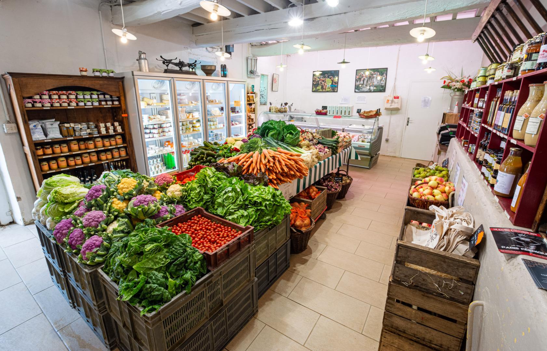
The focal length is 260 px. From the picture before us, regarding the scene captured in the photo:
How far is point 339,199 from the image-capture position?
16.9 ft

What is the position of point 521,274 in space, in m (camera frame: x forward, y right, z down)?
(1.18, 1.14, 0.46)

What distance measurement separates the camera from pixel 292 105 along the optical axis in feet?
33.5

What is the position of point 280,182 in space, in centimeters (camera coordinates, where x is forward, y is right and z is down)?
(308, 8, 8)

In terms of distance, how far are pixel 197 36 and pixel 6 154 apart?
180 inches

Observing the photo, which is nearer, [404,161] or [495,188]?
[495,188]

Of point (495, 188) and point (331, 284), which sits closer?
point (495, 188)

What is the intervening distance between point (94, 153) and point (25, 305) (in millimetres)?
2649

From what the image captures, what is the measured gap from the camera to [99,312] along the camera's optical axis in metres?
1.92

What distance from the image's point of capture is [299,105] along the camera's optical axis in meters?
10.1

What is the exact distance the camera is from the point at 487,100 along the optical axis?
9.08ft

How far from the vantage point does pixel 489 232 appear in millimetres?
1691

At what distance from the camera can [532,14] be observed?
289 centimetres

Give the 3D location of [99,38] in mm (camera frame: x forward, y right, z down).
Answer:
(4613, -3122, -2453)

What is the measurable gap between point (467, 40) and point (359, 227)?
6.71m

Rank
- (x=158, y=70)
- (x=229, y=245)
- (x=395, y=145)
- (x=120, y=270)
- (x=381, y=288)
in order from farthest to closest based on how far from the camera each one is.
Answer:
(x=395, y=145), (x=158, y=70), (x=381, y=288), (x=229, y=245), (x=120, y=270)

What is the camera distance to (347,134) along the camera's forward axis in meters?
6.08

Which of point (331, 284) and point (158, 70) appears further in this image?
point (158, 70)

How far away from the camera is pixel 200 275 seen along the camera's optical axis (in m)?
1.76

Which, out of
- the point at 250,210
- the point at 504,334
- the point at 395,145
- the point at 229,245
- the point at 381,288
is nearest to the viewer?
the point at 504,334

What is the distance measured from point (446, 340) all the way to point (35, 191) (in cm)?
557

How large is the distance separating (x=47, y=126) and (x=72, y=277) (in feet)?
9.37

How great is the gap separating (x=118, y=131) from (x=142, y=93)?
42.4 inches
